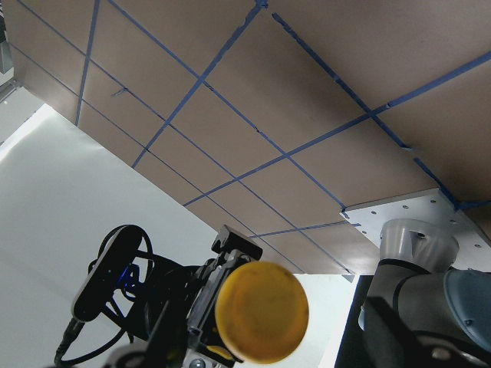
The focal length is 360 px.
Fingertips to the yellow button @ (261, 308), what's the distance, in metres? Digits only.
0.037
